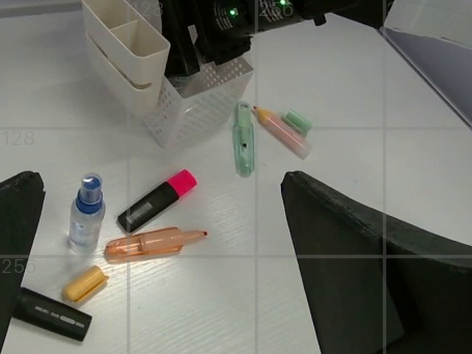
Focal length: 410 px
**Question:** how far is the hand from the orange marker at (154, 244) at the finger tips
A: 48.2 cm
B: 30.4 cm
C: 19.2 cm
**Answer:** B

